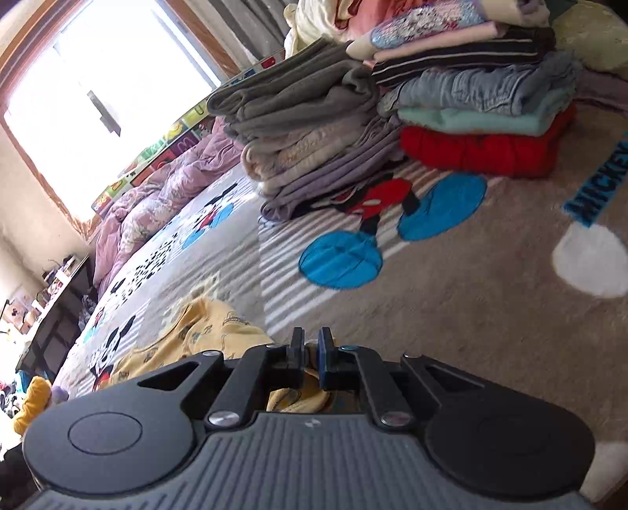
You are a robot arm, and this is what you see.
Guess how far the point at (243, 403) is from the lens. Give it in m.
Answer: approximately 0.063 meters
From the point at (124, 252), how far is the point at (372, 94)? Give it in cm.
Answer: approximately 150.7 centimeters
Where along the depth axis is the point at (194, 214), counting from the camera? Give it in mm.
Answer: approximately 1009 millimeters
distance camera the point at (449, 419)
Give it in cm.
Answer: approximately 5.3 centimeters
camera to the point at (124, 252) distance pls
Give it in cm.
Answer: approximately 135.8 centimeters
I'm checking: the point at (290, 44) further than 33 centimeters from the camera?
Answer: yes
